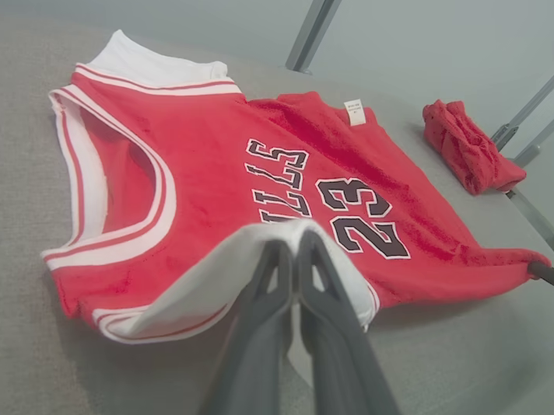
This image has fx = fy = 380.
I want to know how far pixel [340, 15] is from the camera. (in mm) Maybe 834 mm.
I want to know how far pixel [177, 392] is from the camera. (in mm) Maybe 209 mm.
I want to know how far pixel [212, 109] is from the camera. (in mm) Maybe 364 mm.
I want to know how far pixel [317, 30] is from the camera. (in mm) Maybe 840 mm.
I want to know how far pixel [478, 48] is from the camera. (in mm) Maybe 1027 mm.
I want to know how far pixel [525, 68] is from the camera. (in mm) Maybe 1147 mm.
